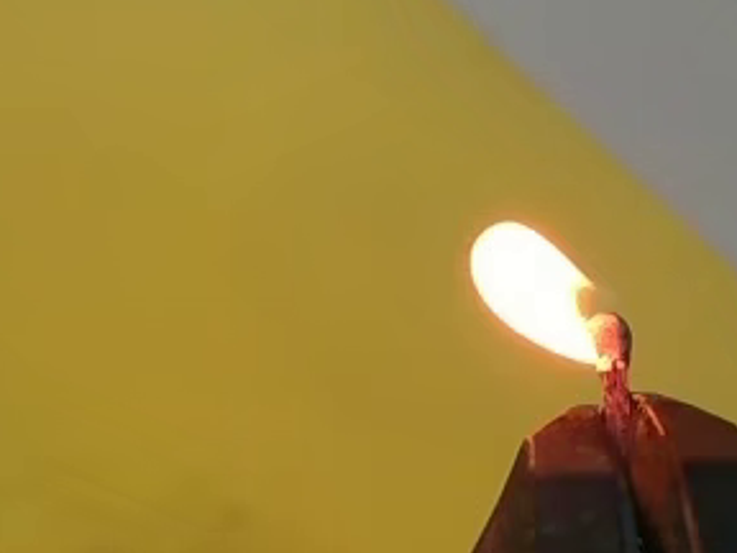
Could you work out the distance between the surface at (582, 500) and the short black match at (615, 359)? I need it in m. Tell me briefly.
Roughly 0.030 metres in a straight line.
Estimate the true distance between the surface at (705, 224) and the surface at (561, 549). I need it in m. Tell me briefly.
roughly 0.378 metres
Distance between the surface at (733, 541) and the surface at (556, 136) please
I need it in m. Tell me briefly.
Straight line: 0.328 metres.
